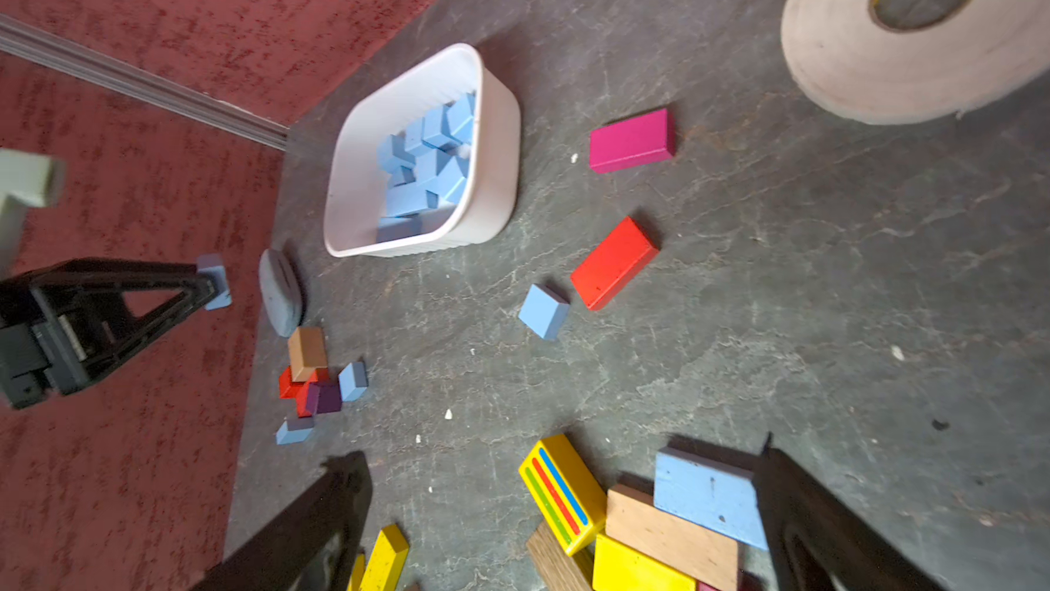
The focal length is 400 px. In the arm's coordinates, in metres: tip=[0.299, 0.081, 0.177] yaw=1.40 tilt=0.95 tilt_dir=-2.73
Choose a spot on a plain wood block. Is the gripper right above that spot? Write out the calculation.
Plain wood block: at (671, 537)
Where the gripper would land: (738, 425)
Gap right in the picture ~ -0.037 m
Gap up in the picture ~ -0.055 m
Picture right, in the arm's axes = (cos(yaw), sin(yaw)) = (cos(1.40), sin(1.40)) = (0.170, 0.985)
Picture up, in the arm's axes = (-sin(yaw), cos(yaw)) = (-0.985, 0.170)
Move = gap right * picture right + gap up * picture up = -0.037 * (0.170, 0.985) + (-0.055) * (-0.985, 0.170) = (0.048, -0.046) m
New position = tip + move = (0.299, 0.081) + (0.048, -0.046) = (0.347, 0.035) m
Length of the move = sqrt(0.048**2 + (-0.046)**2) = 0.066 m
Lined up (within 0.02 m)? 0.066 >= 0.02, so no
